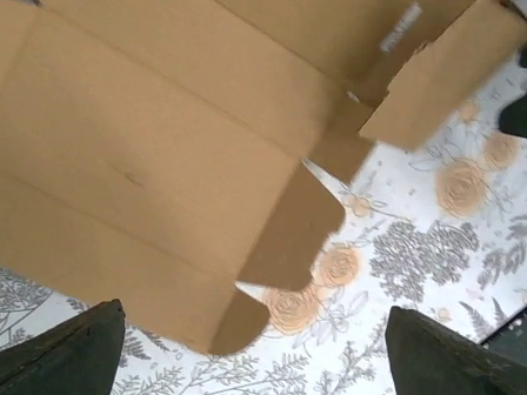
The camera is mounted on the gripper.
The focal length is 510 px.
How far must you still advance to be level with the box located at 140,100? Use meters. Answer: 0.182 m.
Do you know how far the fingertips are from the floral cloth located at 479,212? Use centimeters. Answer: 27.4 cm.
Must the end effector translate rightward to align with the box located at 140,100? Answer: No.
